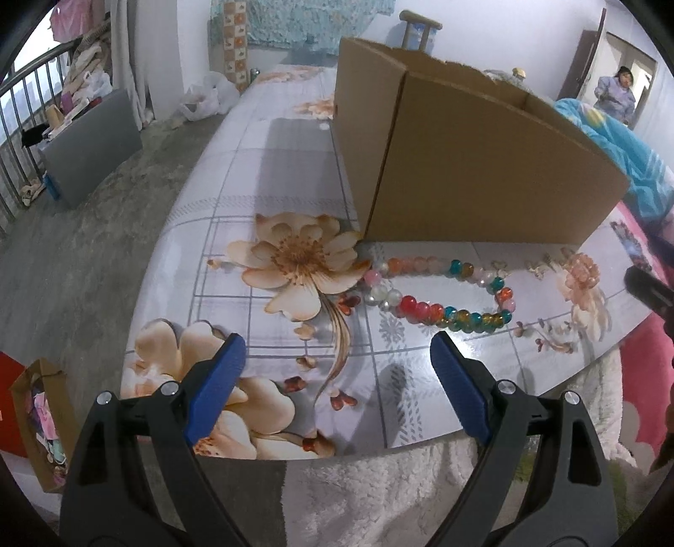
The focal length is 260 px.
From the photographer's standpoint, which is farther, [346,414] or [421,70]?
[421,70]

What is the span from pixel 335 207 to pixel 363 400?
0.136 metres

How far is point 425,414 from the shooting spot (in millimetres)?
114

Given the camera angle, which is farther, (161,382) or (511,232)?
(511,232)

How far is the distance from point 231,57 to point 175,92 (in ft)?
1.614

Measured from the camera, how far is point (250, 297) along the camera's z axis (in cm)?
13.9

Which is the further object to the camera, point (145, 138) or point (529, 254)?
point (145, 138)

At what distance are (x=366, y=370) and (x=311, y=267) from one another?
69 millimetres

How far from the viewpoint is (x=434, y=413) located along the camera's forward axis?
0.114 meters

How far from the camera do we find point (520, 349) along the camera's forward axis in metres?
0.139

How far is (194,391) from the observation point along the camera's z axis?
6.7cm

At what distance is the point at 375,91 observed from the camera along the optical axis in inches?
4.80

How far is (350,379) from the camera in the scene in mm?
122

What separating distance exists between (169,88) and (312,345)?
1860 mm

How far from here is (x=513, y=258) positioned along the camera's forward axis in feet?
0.611

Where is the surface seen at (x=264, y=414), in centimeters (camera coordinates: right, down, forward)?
(-3.5, 6.9, 10.4)

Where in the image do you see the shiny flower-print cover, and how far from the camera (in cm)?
[261,177], 20.3 cm

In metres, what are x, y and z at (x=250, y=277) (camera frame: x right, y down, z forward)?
(-0.052, 0.005, 0.146)
